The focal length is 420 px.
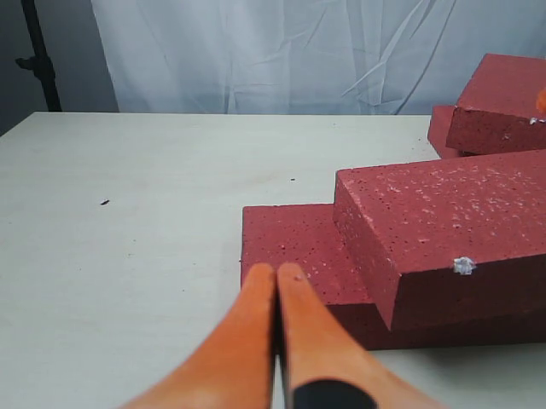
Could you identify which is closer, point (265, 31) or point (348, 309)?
point (348, 309)

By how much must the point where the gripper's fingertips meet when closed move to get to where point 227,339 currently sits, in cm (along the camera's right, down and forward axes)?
(-1.0, -0.3, -4.1)

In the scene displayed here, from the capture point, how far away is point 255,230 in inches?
13.68

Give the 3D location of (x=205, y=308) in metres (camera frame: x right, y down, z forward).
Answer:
(-0.054, 0.100, 0.342)

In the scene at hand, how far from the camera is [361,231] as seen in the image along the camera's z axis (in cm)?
28.5

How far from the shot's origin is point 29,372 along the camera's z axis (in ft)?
0.972

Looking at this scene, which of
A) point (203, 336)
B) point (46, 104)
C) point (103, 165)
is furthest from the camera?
point (46, 104)

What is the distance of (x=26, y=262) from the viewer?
1.284ft

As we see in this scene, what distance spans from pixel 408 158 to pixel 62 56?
0.575 metres

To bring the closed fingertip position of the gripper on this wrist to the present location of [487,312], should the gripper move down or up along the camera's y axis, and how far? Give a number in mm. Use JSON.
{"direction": "down", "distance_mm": 44}

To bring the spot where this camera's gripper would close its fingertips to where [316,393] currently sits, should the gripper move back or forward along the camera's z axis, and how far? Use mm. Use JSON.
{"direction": "back", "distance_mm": 59}

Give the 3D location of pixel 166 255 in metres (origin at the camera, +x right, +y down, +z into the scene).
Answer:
(-0.099, 0.066, 0.398)

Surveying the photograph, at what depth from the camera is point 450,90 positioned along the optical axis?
68.6 cm

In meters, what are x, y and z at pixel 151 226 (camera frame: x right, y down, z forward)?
(-0.125, 0.042, 0.436)

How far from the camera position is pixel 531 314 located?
303 millimetres

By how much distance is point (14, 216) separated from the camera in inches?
17.86

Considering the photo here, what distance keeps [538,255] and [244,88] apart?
53.7 cm

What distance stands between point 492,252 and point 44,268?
0.363 meters

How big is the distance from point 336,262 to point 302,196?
172 millimetres

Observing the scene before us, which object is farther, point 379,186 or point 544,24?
point 544,24

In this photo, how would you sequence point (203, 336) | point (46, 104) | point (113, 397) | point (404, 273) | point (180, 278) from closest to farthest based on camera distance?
point (404, 273) < point (113, 397) < point (203, 336) < point (180, 278) < point (46, 104)

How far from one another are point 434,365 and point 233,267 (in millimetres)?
179

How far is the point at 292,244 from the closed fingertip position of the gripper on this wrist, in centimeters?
21.3

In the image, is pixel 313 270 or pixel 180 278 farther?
pixel 180 278

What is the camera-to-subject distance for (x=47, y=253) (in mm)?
402

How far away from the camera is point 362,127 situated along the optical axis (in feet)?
2.105

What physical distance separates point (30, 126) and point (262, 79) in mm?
366
